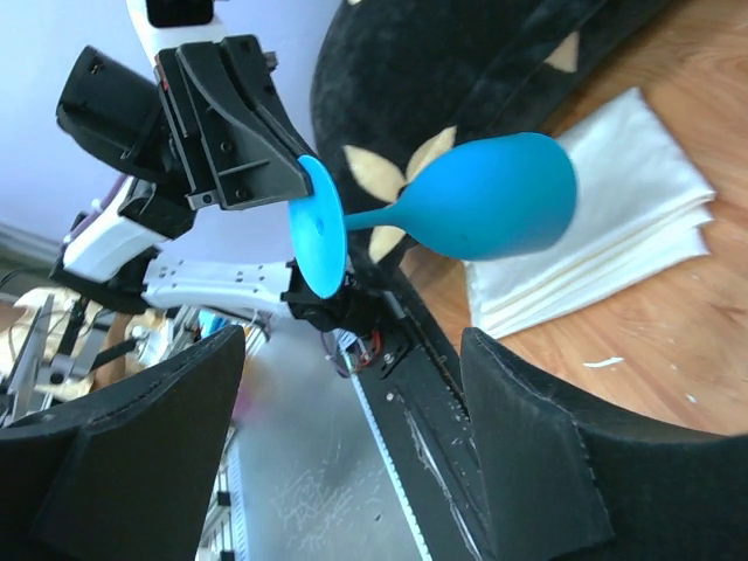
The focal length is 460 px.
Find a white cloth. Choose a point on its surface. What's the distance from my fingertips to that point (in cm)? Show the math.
Where the fingertips would meet: pixel (350, 337), depth ≈ 14.9 cm
White cloth: pixel (643, 210), depth ≈ 38.9 cm
Forward = object depth - fingertip depth = 38.9 - 14.9 = 24.0 cm
Right of the fingertips ≈ 24.2 cm
Down from the fingertips ≈ -7.7 cm
Straight-line distance = √(forward² + right² + down²) = √(24.0² + 24.2² + (-7.7)²) = 34.9 cm
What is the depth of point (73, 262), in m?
0.520
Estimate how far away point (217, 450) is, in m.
0.125
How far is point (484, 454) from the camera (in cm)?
11.9
